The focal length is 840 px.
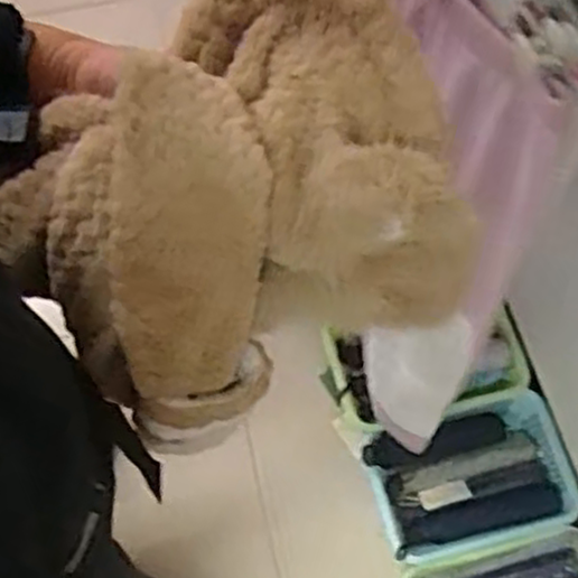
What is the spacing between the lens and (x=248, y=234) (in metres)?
0.482

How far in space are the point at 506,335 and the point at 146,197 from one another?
1.207 meters

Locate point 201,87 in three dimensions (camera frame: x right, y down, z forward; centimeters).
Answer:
(-5.0, -11.4, 48.0)

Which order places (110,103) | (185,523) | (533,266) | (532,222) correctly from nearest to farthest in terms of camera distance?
1. (110,103)
2. (532,222)
3. (533,266)
4. (185,523)

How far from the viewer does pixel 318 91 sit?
0.492m

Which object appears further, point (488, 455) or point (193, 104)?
point (488, 455)

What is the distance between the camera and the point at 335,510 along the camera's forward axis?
59.27 inches

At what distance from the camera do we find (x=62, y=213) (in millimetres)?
504

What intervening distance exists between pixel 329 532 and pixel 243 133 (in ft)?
3.792

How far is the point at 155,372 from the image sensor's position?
550mm

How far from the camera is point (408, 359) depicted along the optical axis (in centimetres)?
112.8

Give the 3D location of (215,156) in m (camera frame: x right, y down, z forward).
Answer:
(-0.041, -0.073, 0.466)

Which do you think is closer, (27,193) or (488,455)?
(27,193)

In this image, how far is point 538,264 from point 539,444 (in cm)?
35.0

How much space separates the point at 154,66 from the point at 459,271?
0.215 meters

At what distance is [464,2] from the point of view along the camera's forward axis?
2.147 feet

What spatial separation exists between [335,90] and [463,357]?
599 mm

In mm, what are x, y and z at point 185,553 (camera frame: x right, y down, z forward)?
(-193, 494, 1546)

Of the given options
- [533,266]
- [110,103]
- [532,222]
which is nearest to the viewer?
[110,103]

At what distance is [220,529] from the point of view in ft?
5.064

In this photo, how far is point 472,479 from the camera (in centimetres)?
151.7

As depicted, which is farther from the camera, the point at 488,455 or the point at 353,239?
the point at 488,455

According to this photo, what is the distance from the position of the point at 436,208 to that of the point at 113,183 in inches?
7.27
